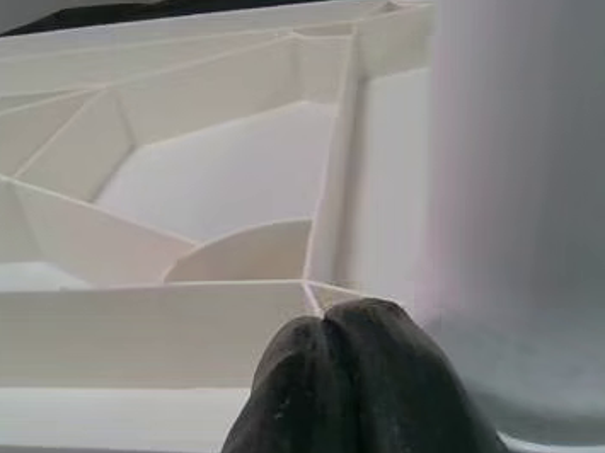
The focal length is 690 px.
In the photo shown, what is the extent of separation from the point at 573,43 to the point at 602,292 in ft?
0.098

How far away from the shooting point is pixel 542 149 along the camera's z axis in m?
0.076

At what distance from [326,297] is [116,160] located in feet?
0.499

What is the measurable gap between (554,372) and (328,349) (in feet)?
0.100

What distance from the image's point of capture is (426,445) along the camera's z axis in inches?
2.47

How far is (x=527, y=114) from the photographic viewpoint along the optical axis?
0.076 meters

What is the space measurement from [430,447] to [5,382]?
0.400 ft

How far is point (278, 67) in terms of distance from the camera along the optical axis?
279mm

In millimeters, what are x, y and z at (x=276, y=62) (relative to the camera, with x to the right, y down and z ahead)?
(-10, -65, 279)

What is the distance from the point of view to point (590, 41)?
7.0cm

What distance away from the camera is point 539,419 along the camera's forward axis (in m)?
0.087

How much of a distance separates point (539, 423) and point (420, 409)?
3.0 centimetres

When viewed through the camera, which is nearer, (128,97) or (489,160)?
(489,160)

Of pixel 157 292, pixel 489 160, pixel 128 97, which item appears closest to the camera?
pixel 489 160

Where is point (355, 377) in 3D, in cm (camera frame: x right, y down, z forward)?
(0.6, 1.6, 7.2)

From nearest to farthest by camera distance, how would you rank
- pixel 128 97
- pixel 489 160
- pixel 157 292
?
pixel 489 160 → pixel 157 292 → pixel 128 97

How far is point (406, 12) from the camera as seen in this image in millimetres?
279

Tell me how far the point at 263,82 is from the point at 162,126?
4.4 cm

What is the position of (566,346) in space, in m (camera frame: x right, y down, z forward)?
(0.033, 0.015, 0.086)

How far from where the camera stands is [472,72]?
78 millimetres

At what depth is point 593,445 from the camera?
8.6 cm

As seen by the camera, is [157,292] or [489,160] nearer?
[489,160]
